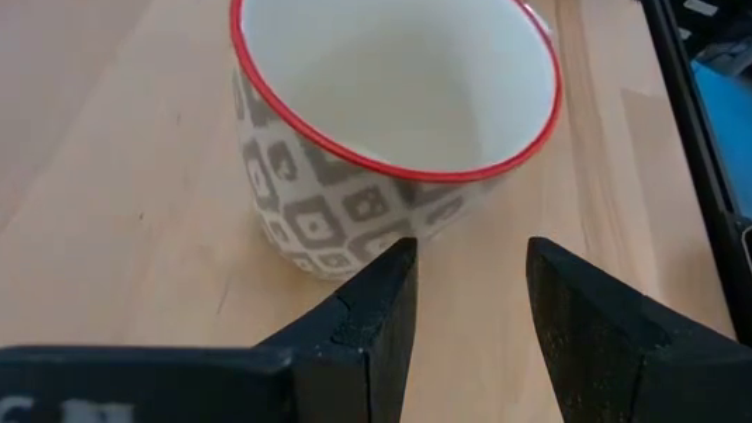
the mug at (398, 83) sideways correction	0.8 inches to the left
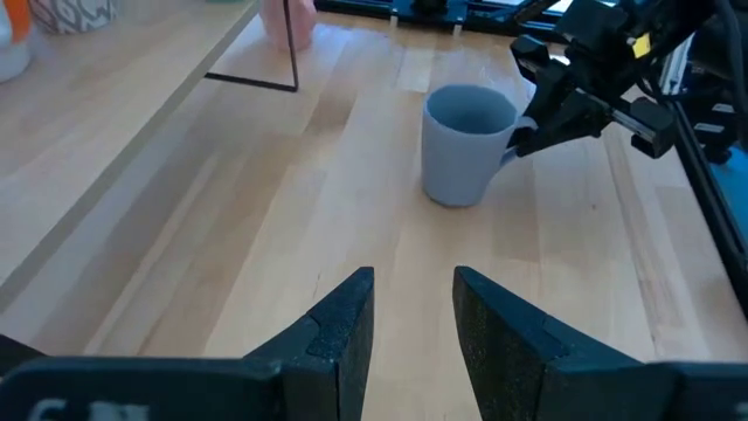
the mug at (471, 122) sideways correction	3.5 inches to the right
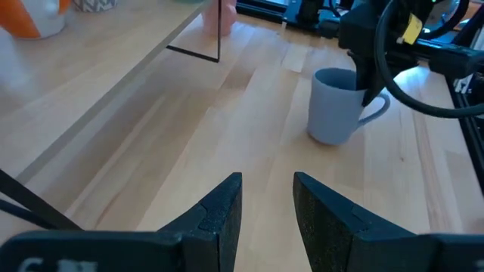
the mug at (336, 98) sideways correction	4.7 inches to the right
